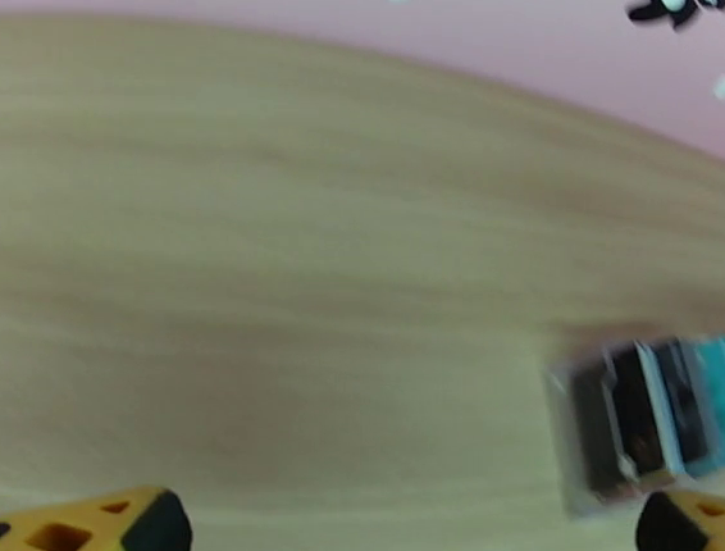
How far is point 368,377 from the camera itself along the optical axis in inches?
12.05

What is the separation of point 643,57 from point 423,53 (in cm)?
26.0

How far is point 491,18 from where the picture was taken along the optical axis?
48.1 centimetres

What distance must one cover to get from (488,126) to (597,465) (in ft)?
1.050

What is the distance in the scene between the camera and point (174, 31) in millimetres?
434

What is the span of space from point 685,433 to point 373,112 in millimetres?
346

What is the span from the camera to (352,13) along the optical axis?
473mm

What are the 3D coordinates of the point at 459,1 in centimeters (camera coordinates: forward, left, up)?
(46.7, -9.0, 26.4)

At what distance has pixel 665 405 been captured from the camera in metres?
0.282

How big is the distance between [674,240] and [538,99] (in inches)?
8.33

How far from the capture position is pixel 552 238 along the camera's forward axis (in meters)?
0.419

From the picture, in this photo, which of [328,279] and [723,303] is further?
[723,303]

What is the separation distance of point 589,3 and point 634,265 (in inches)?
10.76

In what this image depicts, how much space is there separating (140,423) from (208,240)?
124 mm

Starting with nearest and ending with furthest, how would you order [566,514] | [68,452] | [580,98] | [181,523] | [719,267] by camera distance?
[181,523] → [68,452] → [566,514] → [719,267] → [580,98]

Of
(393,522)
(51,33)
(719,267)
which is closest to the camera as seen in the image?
(393,522)

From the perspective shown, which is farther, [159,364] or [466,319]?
[466,319]

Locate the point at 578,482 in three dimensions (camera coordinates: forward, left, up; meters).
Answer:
(0.302, -0.134, -0.132)

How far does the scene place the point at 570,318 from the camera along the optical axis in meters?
0.377

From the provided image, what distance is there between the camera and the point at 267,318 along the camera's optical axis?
30.8 centimetres

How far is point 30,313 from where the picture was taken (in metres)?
0.262

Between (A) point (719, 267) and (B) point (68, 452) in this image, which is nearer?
(B) point (68, 452)

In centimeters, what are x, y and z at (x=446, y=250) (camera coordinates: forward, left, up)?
(37.8, -5.9, 1.8)
